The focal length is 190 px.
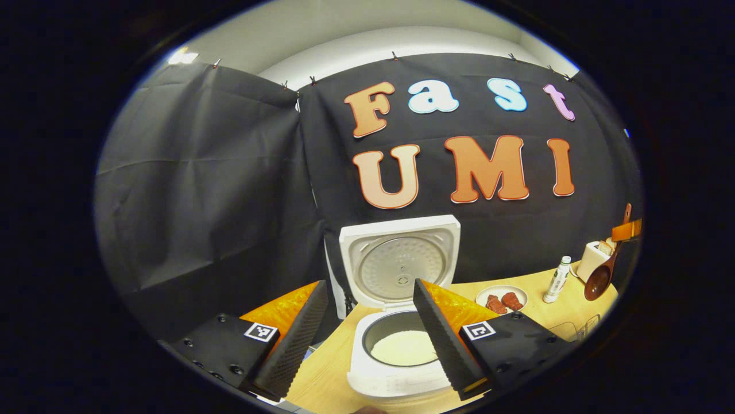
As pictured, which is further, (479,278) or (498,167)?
(479,278)

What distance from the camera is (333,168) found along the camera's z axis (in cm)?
100.9

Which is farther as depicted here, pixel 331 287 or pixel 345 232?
pixel 331 287

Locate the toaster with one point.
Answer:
(594, 259)

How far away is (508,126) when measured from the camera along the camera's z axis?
529 mm

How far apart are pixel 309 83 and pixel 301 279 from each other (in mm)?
1426

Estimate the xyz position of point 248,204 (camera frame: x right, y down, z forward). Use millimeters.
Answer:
(-478, -13, 630)

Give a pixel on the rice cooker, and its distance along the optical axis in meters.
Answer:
[398,345], 0.337 meters

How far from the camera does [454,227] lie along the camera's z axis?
0.321m

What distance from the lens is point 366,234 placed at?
336 millimetres

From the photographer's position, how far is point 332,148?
99.2cm

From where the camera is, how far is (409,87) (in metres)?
0.708

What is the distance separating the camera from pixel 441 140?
2.274 ft

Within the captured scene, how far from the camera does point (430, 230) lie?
32.9 centimetres

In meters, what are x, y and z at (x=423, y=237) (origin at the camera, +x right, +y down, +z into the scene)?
(0.107, 0.065, 0.336)

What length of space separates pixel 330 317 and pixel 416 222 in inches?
48.03

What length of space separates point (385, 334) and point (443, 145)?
0.800 meters

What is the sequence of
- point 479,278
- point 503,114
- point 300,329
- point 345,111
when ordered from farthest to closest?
1. point 345,111
2. point 479,278
3. point 503,114
4. point 300,329

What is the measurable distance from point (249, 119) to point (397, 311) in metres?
1.023
